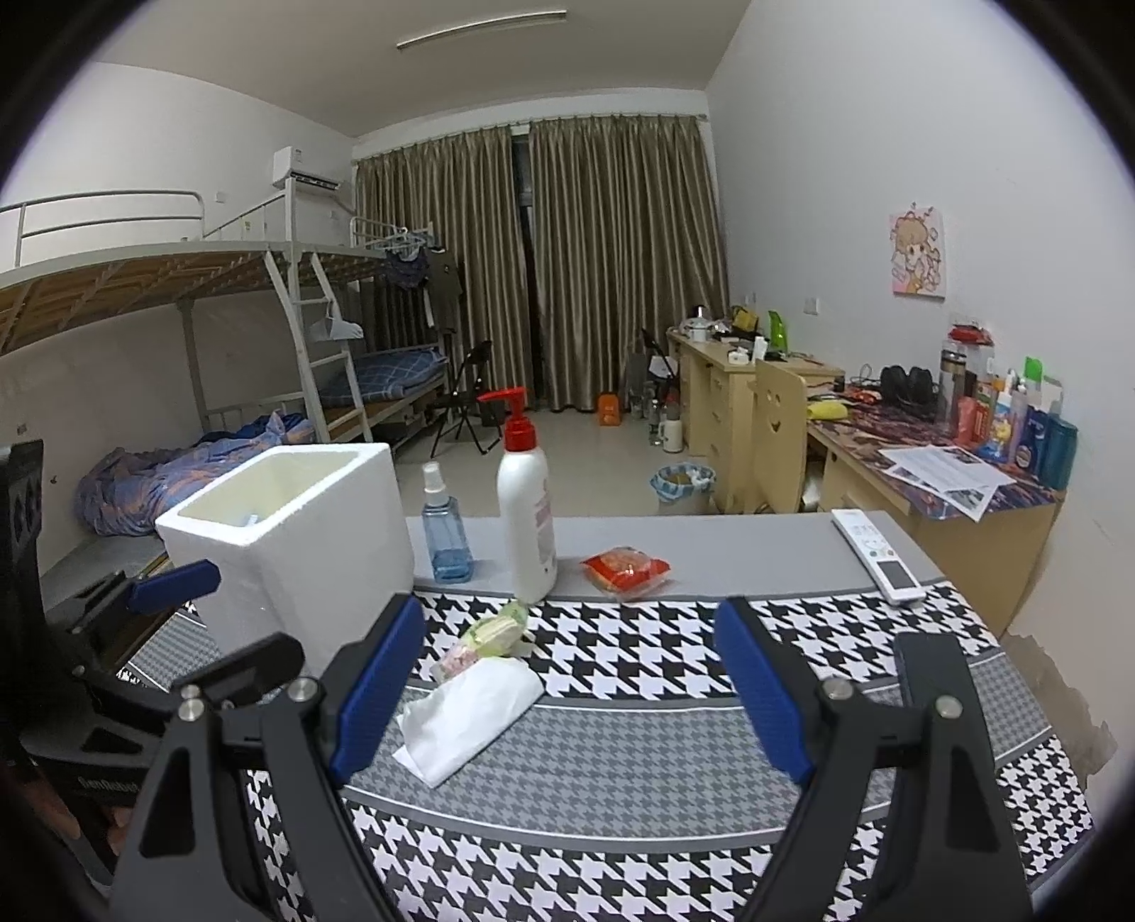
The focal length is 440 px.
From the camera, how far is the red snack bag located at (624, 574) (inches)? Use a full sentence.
Relative to the camera, the red snack bag located at (624, 574) sits at a depth of 16.0 in.
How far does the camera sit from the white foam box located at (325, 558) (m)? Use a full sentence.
The camera is separated from the white foam box located at (325, 558) by 0.285 m.
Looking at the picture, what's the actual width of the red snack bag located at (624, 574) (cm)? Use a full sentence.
The real width of the red snack bag located at (624, 574) is roughly 6.8 cm.
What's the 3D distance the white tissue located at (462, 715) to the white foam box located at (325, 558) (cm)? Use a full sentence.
The segment joining the white tissue located at (462, 715) and the white foam box located at (325, 558) has a length of 15.2 cm.
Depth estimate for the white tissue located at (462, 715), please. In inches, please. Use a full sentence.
The z-distance from the camera to the white tissue located at (462, 715) is 10.6 in.
